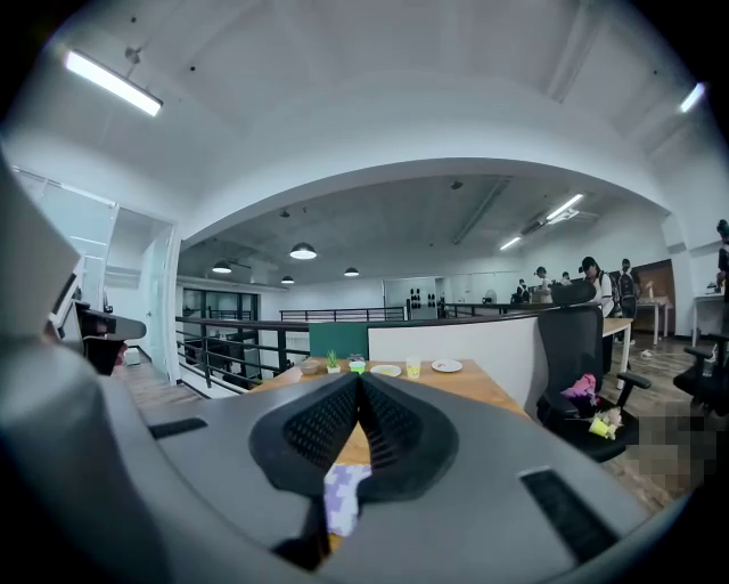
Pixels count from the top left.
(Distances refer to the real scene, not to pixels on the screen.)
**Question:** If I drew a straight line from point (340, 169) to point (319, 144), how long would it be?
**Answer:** Point (340, 169) and point (319, 144) sit about 0.384 m from each other.

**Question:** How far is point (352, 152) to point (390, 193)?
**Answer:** A straight line from point (352, 152) to point (390, 193) would be 2.233 m long.

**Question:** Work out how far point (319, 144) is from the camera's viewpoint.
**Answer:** The distance from the camera to point (319, 144) comes out to 1.169 m.

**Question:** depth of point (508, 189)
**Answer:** From the viewpoint of this photo, point (508, 189) is 2.527 m away.

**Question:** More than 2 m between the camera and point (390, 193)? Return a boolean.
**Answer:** True

